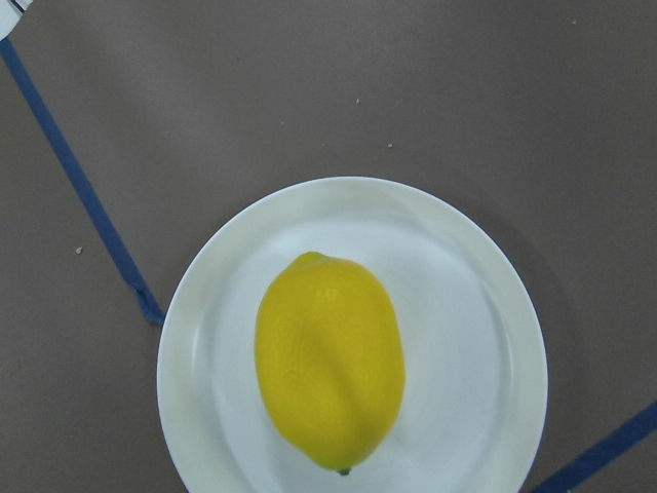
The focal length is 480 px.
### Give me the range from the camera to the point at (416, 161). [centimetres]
approximately 26.0 cm

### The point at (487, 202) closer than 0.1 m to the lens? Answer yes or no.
no

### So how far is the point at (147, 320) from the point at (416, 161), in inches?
approximately 6.7 in

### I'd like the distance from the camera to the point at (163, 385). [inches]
approximately 9.3 in

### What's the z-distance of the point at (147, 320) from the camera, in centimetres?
approximately 26.2 cm

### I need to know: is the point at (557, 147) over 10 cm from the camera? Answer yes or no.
yes

